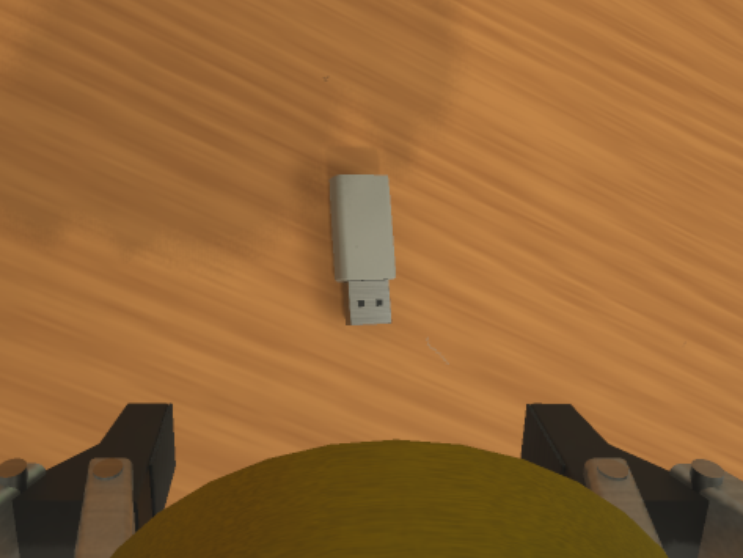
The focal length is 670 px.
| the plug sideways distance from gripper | Right: 8 mm |
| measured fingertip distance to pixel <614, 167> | 143 mm |
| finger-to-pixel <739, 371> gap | 162 mm |
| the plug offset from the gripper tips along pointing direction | 60 mm |
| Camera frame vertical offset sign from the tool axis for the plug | Up |
